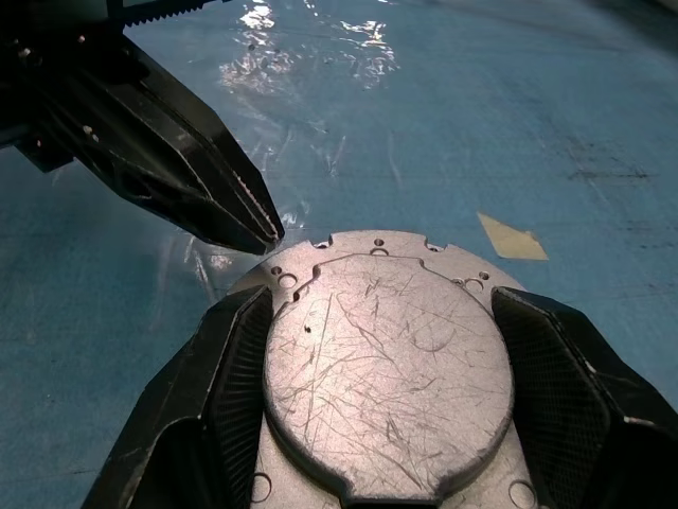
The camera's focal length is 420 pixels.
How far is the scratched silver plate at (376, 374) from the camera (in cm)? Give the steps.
True size ≈ 5.0 cm
Endpoints: (265, 383), (509, 365)
Apparent size = sqrt((509 - 265)^2 + (383 - 365)^2) = 245 px
Depth = focal length * true size / apparent size = 420 * 5.0 / 245 = 8.6 cm
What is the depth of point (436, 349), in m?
0.088
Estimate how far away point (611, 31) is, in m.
0.429
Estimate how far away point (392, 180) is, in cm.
21.1
